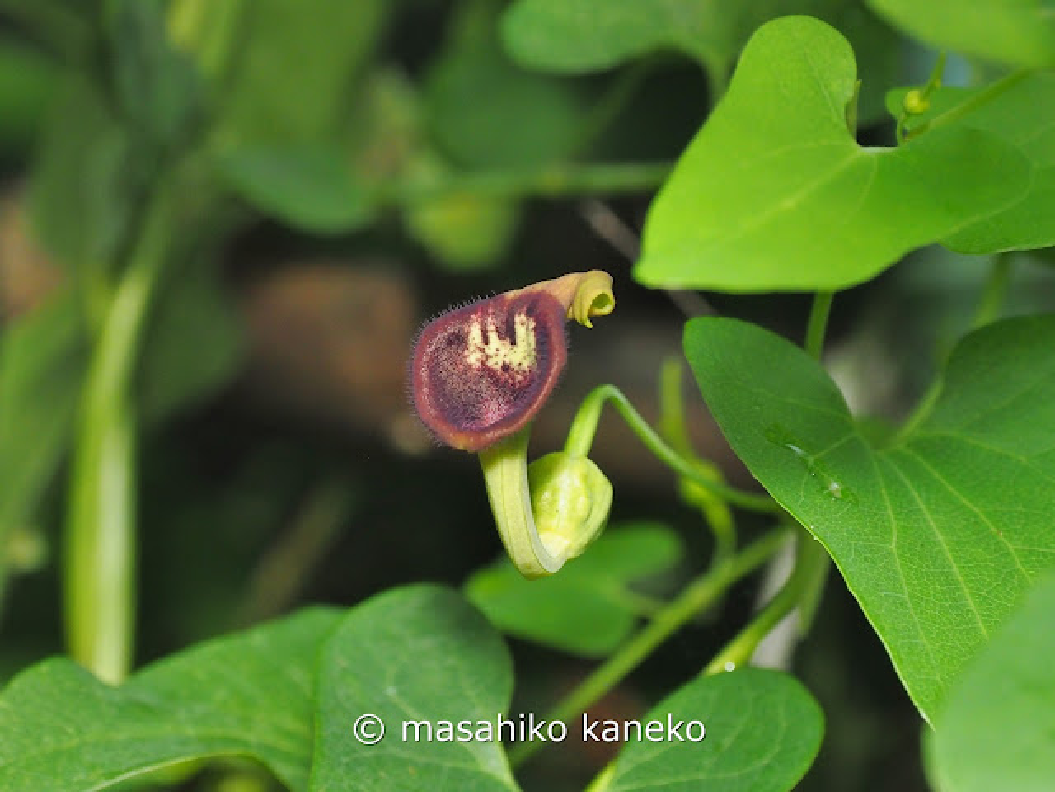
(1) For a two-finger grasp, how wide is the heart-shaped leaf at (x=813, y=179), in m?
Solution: 0.046 m.
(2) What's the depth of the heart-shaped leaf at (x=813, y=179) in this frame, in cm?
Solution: 22.9 cm.
